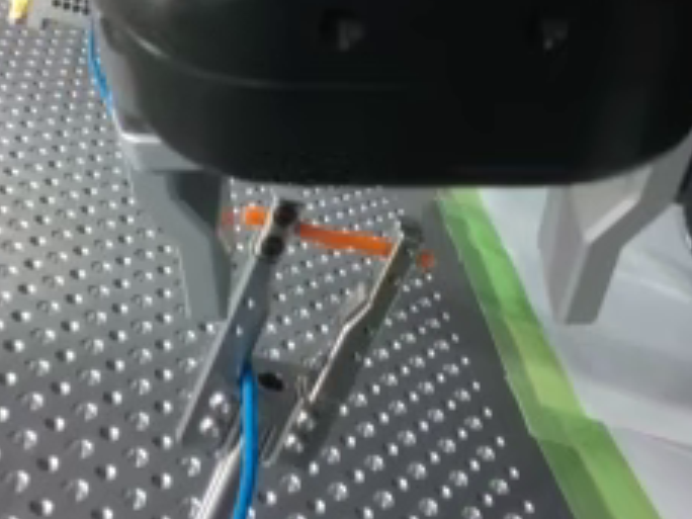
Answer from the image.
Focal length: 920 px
From the camera, how far is the green tape at 541,386?
A. 19 inches
B. 13 inches
C. 8 inches
D. 30 inches
Answer: A. 19 inches
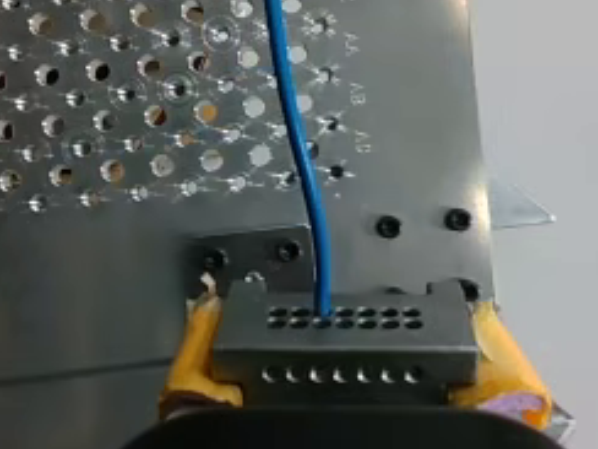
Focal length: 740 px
From the camera, how far is the spot at 501,175?
A. 8 inches
B. 3 inches
C. 5 inches
D. 13 inches
Answer: D. 13 inches
